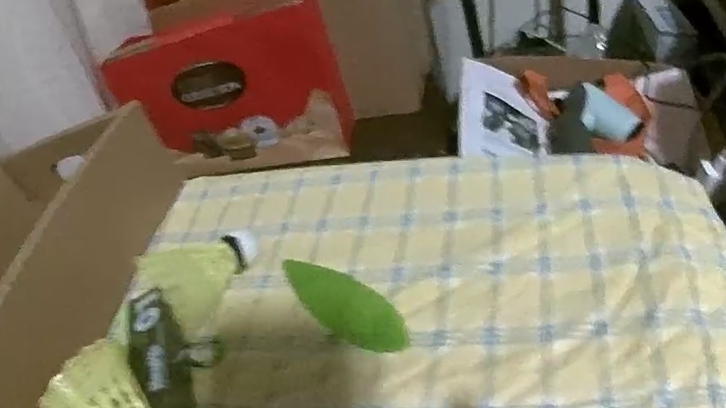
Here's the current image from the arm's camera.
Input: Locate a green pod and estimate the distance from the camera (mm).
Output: (346, 306), 289 millimetres
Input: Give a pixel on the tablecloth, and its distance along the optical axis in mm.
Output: (559, 302), 270 millimetres
